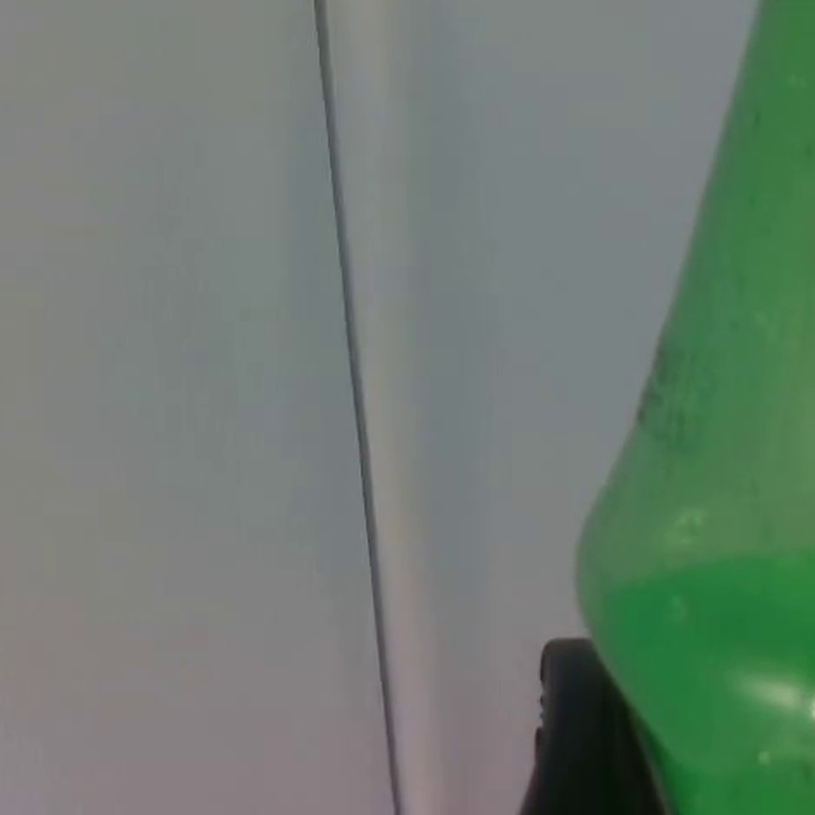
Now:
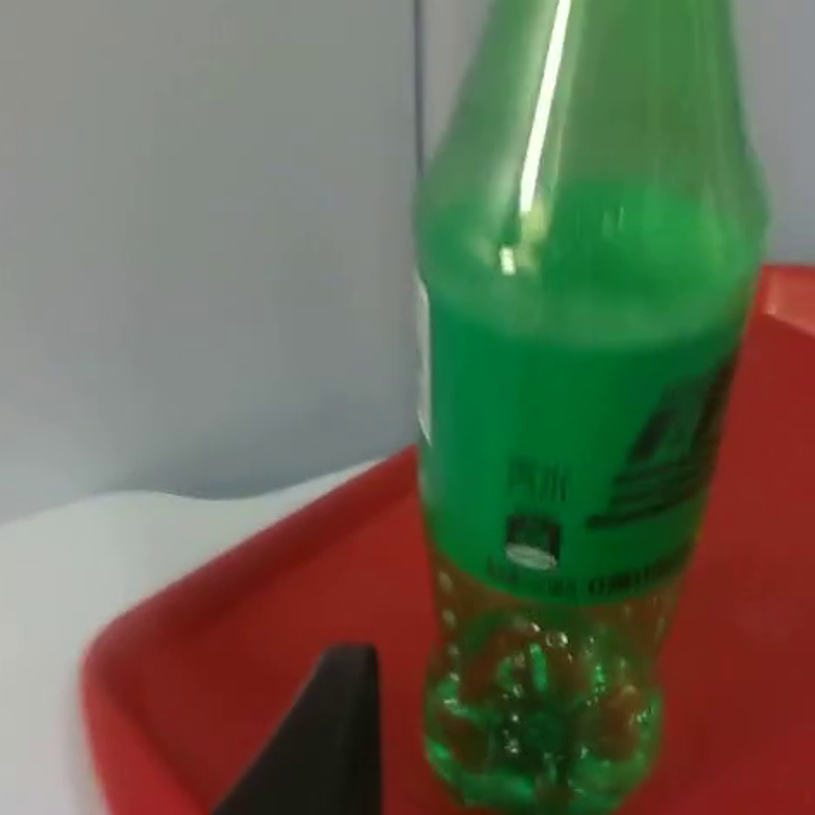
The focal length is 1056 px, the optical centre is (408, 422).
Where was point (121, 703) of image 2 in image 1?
out of view
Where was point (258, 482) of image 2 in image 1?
out of view
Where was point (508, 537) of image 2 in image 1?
out of view
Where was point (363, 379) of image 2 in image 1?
out of view
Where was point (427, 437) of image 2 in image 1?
out of view
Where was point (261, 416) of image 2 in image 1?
out of view
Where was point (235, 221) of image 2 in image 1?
out of view
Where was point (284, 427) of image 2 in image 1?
out of view
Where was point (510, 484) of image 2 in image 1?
out of view
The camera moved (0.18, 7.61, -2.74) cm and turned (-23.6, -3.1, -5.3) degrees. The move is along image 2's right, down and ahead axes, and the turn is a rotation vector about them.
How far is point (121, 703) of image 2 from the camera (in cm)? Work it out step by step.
In image 1: out of view, so can't triangulate
Estimated depth ≈ 28.5 cm
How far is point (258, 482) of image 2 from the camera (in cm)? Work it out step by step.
In image 1: out of view, so can't triangulate
Estimated depth ≈ 41.3 cm
